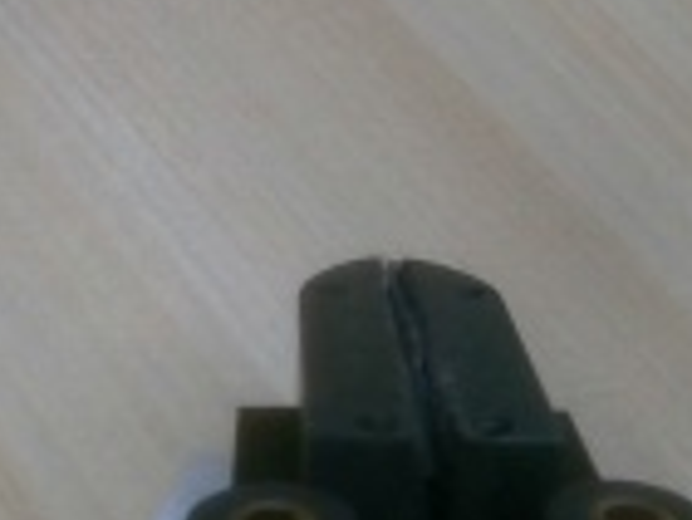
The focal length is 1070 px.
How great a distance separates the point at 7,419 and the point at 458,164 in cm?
7.1

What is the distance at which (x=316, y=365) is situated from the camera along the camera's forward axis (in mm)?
89

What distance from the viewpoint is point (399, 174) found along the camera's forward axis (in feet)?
0.496

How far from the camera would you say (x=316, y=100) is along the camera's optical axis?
0.155 m

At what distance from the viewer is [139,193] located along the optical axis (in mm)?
146

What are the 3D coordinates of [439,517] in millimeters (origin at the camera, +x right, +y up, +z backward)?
(7, -20, -81)

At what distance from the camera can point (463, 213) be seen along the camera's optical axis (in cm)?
15.0

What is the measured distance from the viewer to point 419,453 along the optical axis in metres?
0.080

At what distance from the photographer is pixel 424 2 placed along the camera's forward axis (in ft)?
0.541

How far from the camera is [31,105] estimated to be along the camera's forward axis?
0.491ft

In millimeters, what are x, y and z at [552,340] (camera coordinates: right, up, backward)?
(27, -11, -143)

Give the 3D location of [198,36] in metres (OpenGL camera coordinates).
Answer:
(-0.022, 0.033, -0.158)

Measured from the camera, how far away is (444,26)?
0.536 ft

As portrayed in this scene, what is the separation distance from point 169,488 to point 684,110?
0.093 metres

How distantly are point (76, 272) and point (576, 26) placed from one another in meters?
0.085

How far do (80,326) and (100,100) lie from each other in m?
0.035

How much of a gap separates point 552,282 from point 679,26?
5.1 centimetres
